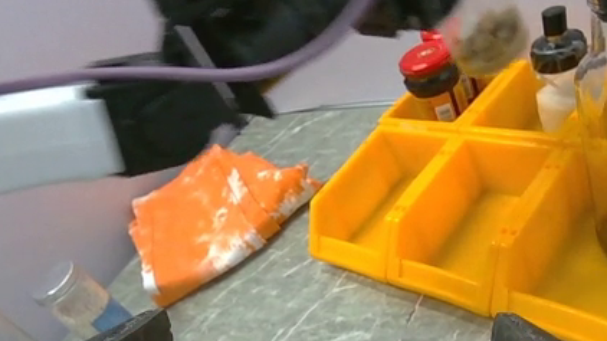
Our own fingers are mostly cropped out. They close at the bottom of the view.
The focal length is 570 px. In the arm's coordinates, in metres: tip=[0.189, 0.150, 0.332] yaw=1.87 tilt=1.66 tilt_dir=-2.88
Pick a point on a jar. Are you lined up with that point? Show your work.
Jar: at (488, 30)
Going straight down, the gripper lands: below the image
Error right in the image ~ 0.076 m
Error up in the image ~ 0.354 m
Image right, in the arm's axes = (cos(yaw), sin(yaw)) = (cos(1.87), sin(1.87)) = (-0.295, 0.956)
Image up, in the arm's axes = (-sin(yaw), cos(yaw)) = (-0.956, -0.295)
Move = error right * image right + error up * image up = 0.076 * (-0.295, 0.956) + 0.354 * (-0.956, -0.295) = (-0.361, -0.032) m
Target = tip + move = (0.189, 0.150) + (-0.361, -0.032) = (-0.172, 0.118) m
Distance to move = sqrt((-0.361)**2 + (-0.032)**2) = 0.362 m
Lined up (within 0.02 m)? 0.362 >= 0.02, so no
